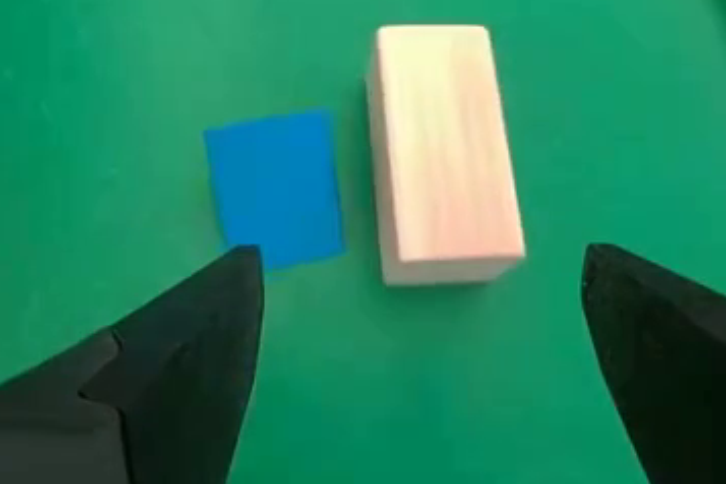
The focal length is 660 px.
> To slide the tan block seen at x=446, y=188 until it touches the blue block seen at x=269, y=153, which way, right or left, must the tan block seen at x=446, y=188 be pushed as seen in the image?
left
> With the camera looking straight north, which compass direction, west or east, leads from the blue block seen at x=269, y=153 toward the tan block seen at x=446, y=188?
east
